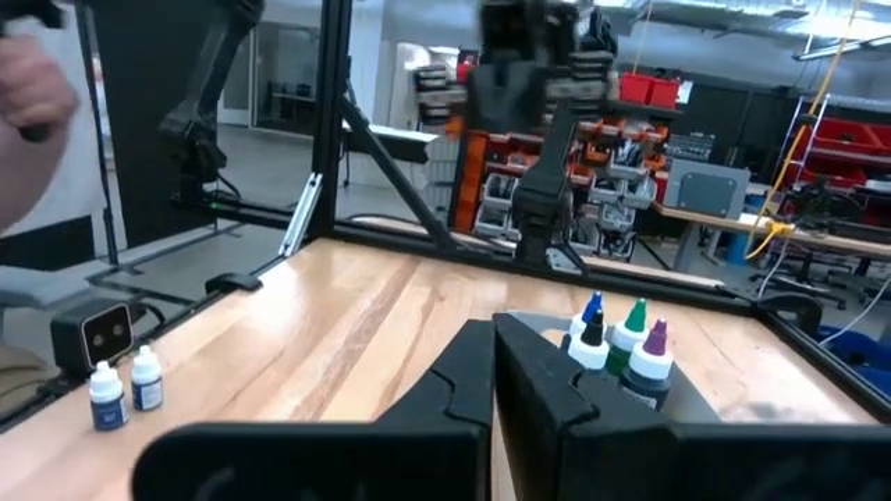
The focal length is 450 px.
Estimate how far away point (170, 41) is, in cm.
239.9
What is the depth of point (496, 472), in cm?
32.2
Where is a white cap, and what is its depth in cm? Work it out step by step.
Location: (648, 363)
Edge pixels: (631, 356), (670, 368)
Span in pixels = √((670 − 631)² + (368 − 356)²) = 41 px
Physical span ≈ 2.8 cm
Depth = focal length × physical span / span in pixels = 450 × 2.8 / 41 = 30.7 cm
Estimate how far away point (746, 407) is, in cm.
45.8
